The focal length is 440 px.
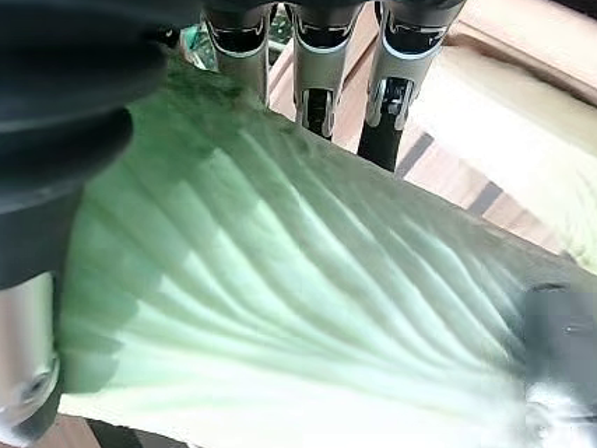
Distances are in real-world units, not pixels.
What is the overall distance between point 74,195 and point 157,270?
25mm

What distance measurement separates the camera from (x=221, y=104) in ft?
0.35

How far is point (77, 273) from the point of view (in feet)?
0.28

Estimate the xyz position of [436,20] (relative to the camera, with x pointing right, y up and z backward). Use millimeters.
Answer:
(34, 51, -115)

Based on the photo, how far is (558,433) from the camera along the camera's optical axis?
0.309ft

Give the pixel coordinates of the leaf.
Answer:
(316,324)

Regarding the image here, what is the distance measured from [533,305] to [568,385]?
20 millimetres

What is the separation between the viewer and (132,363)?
91 millimetres

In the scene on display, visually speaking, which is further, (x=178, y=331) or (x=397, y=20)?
(x=397, y=20)

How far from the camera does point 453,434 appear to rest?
0.343 feet

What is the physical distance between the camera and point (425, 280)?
0.10 meters

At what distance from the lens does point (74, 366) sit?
0.09 m

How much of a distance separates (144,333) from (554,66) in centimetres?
36.2

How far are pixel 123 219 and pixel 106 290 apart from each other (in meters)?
0.01

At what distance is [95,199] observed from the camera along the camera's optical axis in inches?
3.36

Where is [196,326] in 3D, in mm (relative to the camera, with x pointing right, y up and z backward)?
(-21, -21, -90)
